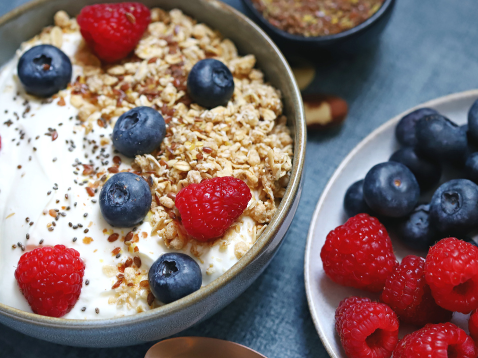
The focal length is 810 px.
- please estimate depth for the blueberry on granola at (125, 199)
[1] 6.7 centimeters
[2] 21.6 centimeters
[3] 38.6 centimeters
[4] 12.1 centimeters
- [2]
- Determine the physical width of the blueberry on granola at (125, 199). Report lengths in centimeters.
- 1.5 centimeters
